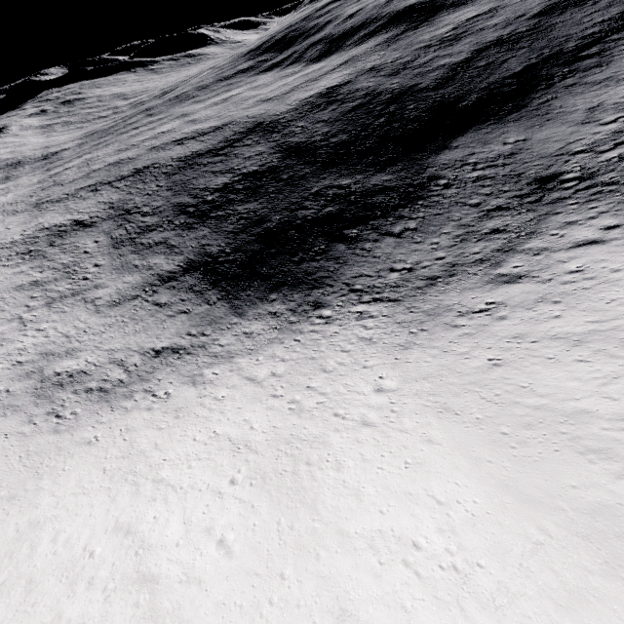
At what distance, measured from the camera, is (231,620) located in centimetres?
1153

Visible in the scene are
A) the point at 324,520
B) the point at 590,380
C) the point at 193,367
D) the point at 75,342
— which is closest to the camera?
the point at 324,520

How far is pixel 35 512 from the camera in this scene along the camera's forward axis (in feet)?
64.8

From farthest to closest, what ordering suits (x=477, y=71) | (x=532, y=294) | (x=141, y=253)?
(x=477, y=71)
(x=141, y=253)
(x=532, y=294)

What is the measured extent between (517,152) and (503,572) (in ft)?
135

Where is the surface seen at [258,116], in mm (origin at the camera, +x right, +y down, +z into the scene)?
(-12986, -47775, 76250)

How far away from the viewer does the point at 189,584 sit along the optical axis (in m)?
13.3

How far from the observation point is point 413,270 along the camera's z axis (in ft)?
103

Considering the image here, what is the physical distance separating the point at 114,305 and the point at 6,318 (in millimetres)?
12887

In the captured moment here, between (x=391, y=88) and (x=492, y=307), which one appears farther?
(x=391, y=88)

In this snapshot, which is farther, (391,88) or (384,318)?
(391,88)

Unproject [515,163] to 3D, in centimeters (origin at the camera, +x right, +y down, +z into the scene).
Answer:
(2289, -1674, 3512)

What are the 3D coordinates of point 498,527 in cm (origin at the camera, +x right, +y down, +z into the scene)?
(715, 827, 1195)

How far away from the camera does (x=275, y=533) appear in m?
14.4

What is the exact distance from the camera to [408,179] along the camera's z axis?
42219mm

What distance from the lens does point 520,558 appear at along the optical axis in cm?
1089

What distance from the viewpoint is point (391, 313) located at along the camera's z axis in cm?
2880

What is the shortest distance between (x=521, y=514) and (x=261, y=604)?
10526 mm

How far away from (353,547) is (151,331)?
3108 cm

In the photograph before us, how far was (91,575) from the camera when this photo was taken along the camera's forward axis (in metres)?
15.1

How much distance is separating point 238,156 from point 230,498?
62.8 meters

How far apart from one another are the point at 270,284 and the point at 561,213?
29.8m

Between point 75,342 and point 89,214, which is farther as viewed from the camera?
point 89,214
